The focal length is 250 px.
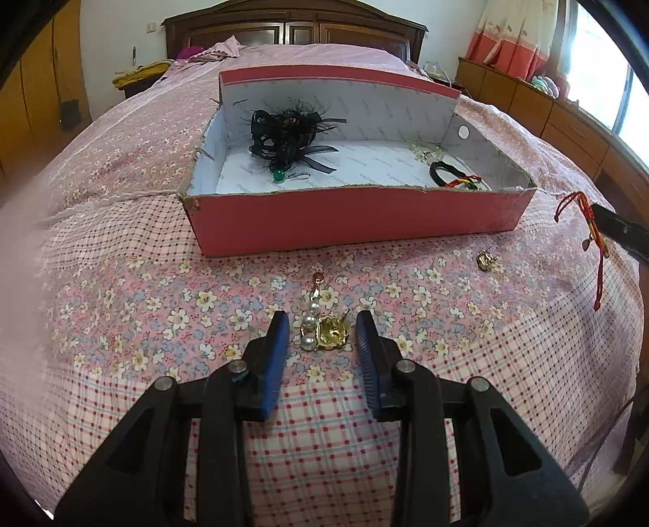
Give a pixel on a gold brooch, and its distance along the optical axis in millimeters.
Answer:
[333,335], 117 millimeters

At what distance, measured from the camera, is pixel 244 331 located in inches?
4.54

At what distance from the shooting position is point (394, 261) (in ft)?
0.494

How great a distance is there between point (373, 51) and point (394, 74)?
5.343 feet

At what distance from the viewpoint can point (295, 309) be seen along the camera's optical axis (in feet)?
0.418

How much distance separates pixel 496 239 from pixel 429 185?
0.080 metres

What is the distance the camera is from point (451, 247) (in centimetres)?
16.1

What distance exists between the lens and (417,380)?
6.8 centimetres

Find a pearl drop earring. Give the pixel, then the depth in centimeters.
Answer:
(309,324), 12.1 centimeters

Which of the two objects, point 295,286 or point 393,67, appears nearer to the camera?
point 295,286

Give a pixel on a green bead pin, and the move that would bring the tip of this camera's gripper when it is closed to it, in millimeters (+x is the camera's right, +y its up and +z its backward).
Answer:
[279, 175], offset (-33, 102, -63)

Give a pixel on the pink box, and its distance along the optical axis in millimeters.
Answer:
(357, 219), 138 millimeters

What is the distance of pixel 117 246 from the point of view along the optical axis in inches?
5.33

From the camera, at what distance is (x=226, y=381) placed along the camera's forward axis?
6.8 cm

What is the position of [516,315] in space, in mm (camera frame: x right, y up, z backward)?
(127, -37, -122)

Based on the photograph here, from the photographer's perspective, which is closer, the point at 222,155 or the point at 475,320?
the point at 475,320

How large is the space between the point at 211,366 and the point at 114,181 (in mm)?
242

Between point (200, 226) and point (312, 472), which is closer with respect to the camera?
point (312, 472)

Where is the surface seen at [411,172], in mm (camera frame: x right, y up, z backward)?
(89, 85, -223)

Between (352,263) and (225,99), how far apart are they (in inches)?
7.93

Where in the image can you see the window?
[600,67]

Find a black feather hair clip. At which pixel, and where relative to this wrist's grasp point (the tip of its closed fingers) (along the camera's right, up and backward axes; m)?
(288, 138), offset (-0.027, 0.136, -0.061)

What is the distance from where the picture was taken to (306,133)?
20.3 cm
